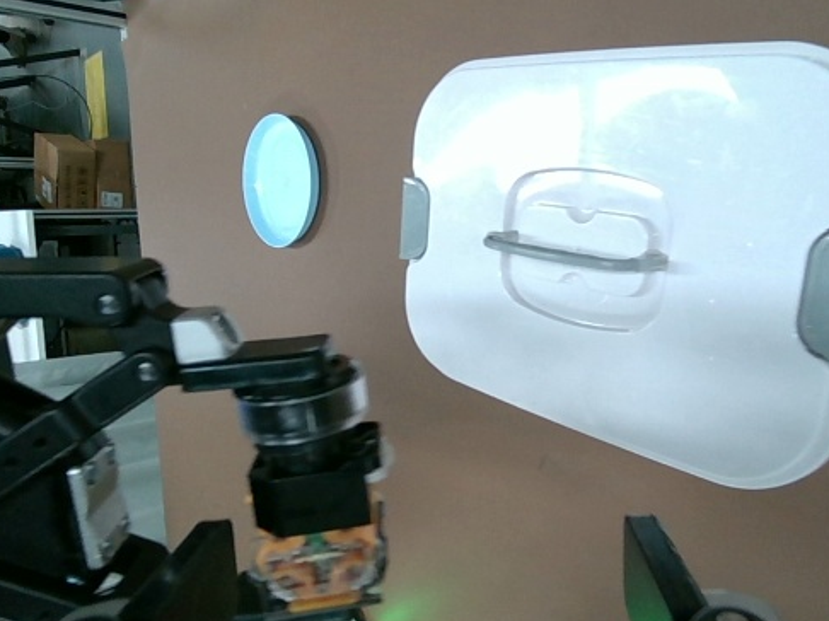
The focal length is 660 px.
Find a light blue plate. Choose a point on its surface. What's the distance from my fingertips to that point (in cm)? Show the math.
Where the fingertips would meet: at (429, 529), depth ≈ 16.4 cm
Light blue plate: at (282, 174), depth ≈ 92.0 cm
Forward = object depth - fingertip depth = 92.0 - 16.4 = 75.6 cm
Right of the fingertips ≈ -25.6 cm
Down from the fingertips ≈ -22.0 cm
Straight-line distance = √(forward² + right² + down²) = √(75.6² + (-25.6)² + (-22.0)²) = 82.8 cm
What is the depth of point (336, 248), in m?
0.87
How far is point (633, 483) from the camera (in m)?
0.58
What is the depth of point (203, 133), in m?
1.11
